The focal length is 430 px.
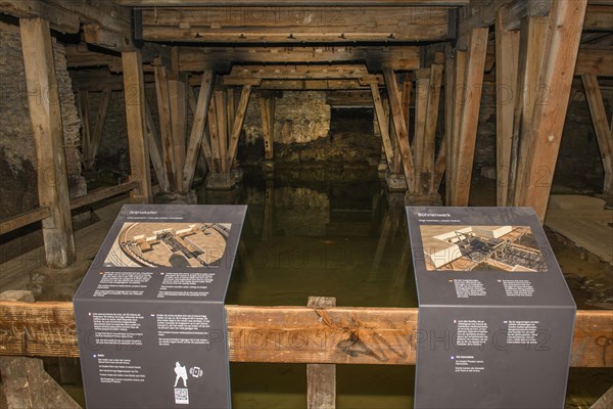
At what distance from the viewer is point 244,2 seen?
4578 millimetres

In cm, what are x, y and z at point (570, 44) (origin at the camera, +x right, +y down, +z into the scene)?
(162, -98, 261)

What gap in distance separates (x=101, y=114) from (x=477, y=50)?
9739mm

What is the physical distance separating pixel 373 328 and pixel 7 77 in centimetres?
588

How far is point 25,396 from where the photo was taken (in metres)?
1.91

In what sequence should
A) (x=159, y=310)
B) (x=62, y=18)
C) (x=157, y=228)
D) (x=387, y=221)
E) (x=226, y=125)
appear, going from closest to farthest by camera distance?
(x=159, y=310) → (x=157, y=228) → (x=62, y=18) → (x=387, y=221) → (x=226, y=125)

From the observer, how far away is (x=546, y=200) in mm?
3070

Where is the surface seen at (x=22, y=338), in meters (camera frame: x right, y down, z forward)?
(-1.23, 0.58, 1.84)

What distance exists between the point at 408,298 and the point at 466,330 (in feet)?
9.05

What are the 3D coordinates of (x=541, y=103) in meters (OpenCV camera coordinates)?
(1.52, -0.65, 2.75)

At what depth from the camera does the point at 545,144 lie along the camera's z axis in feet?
9.34

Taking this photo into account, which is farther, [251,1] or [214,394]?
[251,1]

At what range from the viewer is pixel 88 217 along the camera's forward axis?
693cm

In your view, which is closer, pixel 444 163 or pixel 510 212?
pixel 510 212

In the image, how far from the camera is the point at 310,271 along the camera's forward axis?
5039 mm

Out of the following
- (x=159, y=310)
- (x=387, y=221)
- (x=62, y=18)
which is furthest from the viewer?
(x=387, y=221)

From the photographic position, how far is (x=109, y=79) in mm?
10938

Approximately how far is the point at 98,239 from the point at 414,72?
593cm

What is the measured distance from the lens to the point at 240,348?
182cm

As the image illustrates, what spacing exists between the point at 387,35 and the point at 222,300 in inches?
187

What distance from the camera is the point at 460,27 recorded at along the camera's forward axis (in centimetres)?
514

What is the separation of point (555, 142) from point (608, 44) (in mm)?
6694

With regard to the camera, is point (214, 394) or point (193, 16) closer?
point (214, 394)
